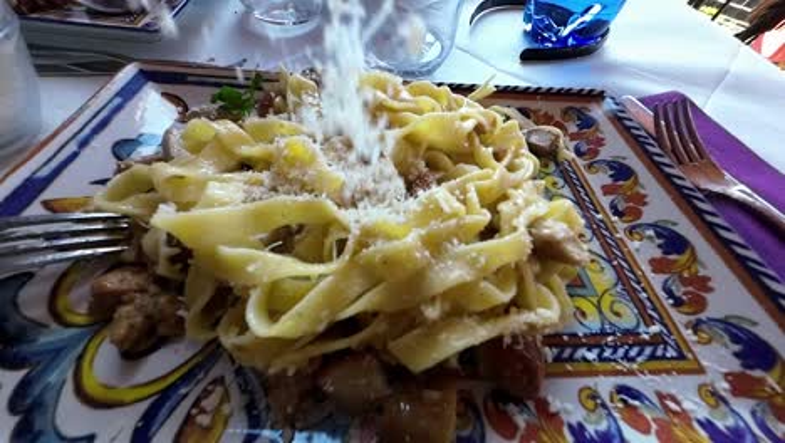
The nearer to the camera, of point (656, 61) and the tagliatelle pasta, is the tagliatelle pasta.
The fork tines at (678, 131) is farther from the camera than the chunk of meat at (145, 321) by 4.6 inches.
Along the camera's viewing axis, the green parsley garnish is 14.9 inches out.
Comparing how far point (71, 376) and point (294, 22) are from the camera, the nearer is point (71, 376).
The distance from the camera to point (651, 259) is 13.6 inches.
Measured in 3D, the distance from the tagliatelle pasta at (356, 227) to the fork tines at (678, 131) is 7.4 inches.
The direct distance between the green parsley garnish at (239, 98) and the chunk of meat at (145, 321) works out to 4.9 inches.
